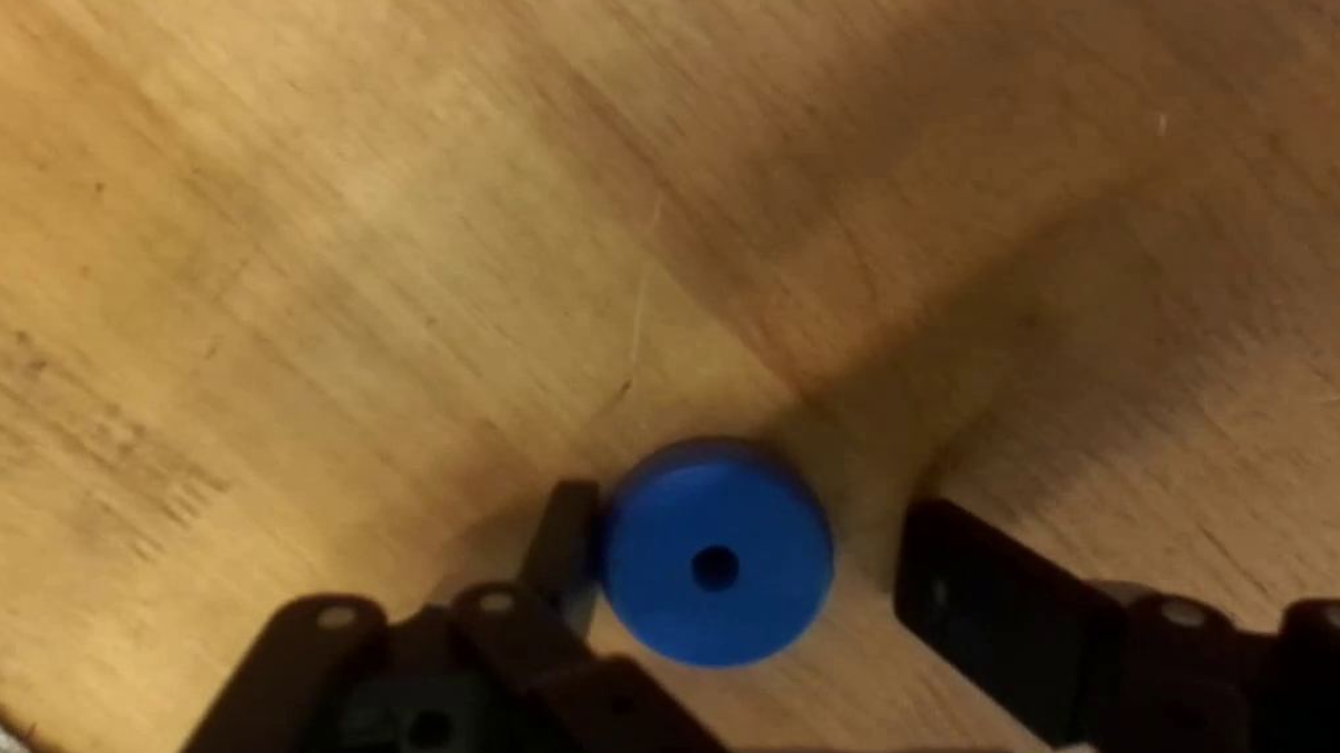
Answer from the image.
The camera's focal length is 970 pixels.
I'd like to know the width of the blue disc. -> 3.6 cm
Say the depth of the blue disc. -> 15.0 cm
